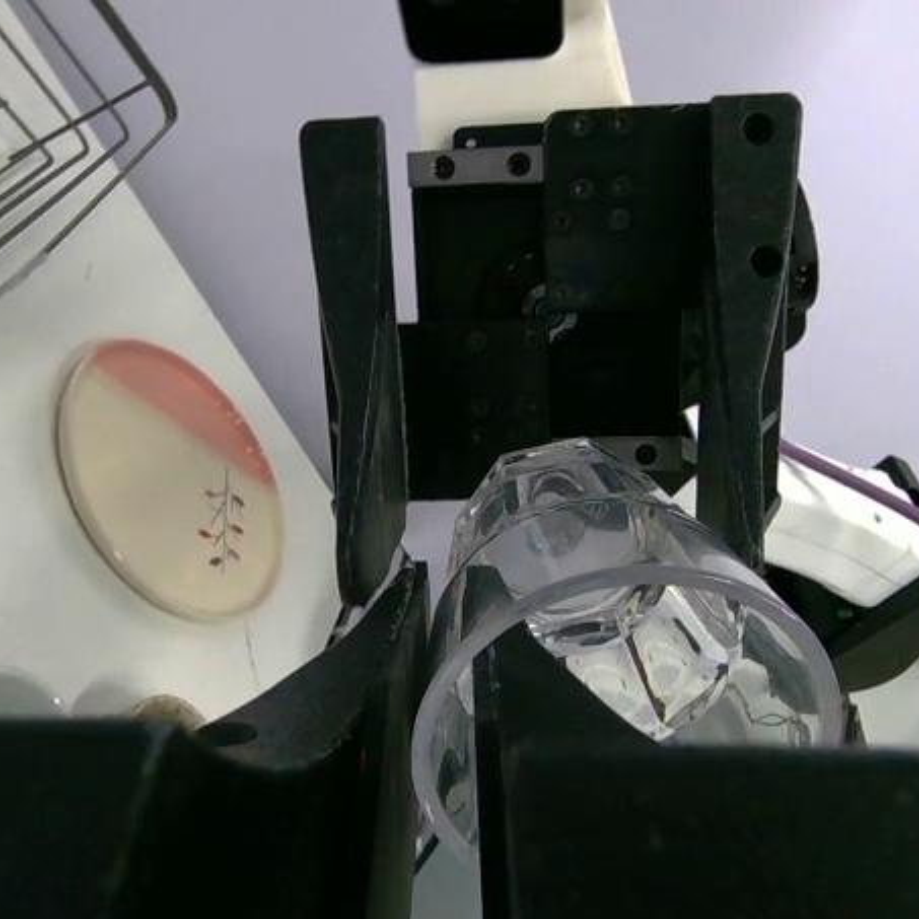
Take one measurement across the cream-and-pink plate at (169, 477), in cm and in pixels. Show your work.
Physical size ≈ 20.2 cm
Edge pixels: (87, 358), (252, 606)
Size in pixels = sqrt((252 - 87)^2 + (606 - 358)^2) = 298 px
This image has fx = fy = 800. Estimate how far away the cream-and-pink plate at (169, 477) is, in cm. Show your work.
Distance = focal length * physical size / size in pixels = 800 * 20.2 / 298 = 54.2 cm
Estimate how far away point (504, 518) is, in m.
0.14
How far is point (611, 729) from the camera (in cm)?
8.0
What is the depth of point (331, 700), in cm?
8.6
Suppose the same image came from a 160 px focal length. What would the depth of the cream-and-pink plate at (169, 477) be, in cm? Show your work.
Distance = focal length * physical size / size in pixels = 160 * 20.2 / 298 = 10.8 cm
